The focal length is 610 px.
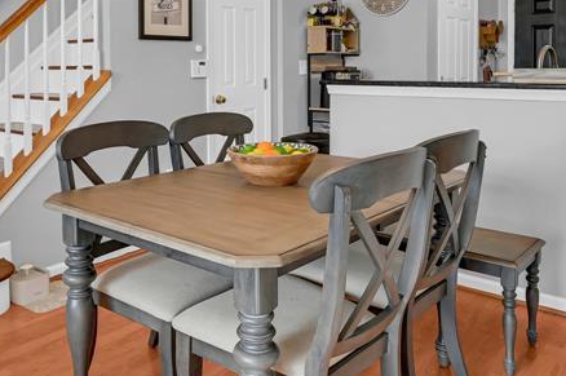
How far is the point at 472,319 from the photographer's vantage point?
3.06 metres

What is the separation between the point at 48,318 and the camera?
2.84 metres

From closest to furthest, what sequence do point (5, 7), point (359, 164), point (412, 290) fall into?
point (359, 164)
point (412, 290)
point (5, 7)

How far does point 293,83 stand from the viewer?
17.2ft

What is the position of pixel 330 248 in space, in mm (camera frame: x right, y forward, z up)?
(93, 1394, -125)

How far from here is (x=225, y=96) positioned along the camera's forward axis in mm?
4560

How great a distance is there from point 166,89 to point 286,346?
2798 mm

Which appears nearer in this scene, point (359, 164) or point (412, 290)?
point (359, 164)

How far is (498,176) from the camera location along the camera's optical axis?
3.23 meters

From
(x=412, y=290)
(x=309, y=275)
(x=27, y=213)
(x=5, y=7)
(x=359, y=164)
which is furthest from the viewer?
(x=5, y=7)

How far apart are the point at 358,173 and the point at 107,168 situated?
2.71m

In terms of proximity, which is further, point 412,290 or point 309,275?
point 309,275

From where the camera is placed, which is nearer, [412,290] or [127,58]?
[412,290]

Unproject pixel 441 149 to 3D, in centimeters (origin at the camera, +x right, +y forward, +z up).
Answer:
(41, 173, 11)

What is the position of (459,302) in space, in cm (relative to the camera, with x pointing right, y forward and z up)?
(83, 325, -54)

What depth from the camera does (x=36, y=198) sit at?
129 inches

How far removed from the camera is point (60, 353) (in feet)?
8.22

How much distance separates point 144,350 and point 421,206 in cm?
144

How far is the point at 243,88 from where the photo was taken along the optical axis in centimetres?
475

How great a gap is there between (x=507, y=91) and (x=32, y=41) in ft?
10.1

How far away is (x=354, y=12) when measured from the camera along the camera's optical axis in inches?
222

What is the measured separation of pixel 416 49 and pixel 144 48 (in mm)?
2544

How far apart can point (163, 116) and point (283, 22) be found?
156 cm
